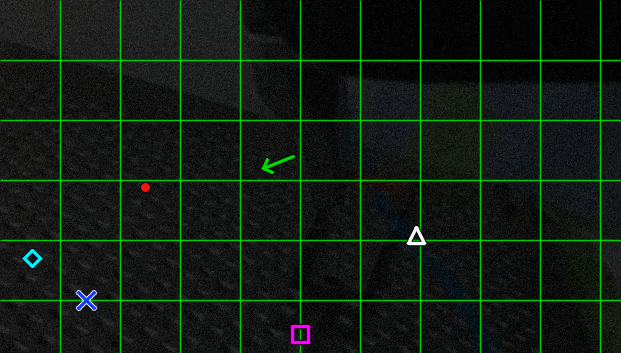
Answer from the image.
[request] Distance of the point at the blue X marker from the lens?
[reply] Around 431 millimeters
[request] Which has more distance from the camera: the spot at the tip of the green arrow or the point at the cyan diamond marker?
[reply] The spot at the tip of the green arrow
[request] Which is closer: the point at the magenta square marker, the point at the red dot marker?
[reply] The point at the magenta square marker
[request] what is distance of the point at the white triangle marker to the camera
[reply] Around 582 millimeters
